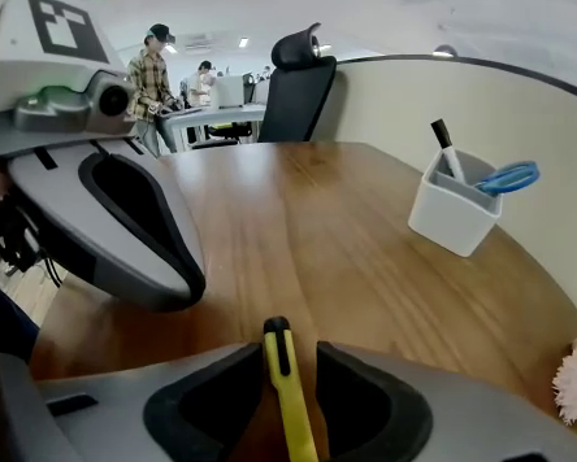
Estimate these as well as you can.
- I'd like the distance from the camera to the spot at pixel (x=294, y=100). [inches]
= 29.5
- Tell me how much more distant the spot at pixel (x=233, y=304) is than the yellow utility knife located at (x=290, y=422). [inches]
= 2.4
- At what distance from the camera does the spot at pixel (x=302, y=103) appear in inches?
= 27.6
- depth from camera for the spot at pixel (x=311, y=235)
[inches]
= 7.8
- Work out how far the spot at pixel (x=251, y=425) is from the camera's viewpoint. [inches]
= 2.8
- i need the depth for the spot at pixel (x=168, y=283)
[inches]
= 2.9
- Estimate, in the real 3D scene, the distance from the spot at pixel (x=168, y=283) to the yellow utility knife located at (x=290, y=422). [inches]
= 3.5
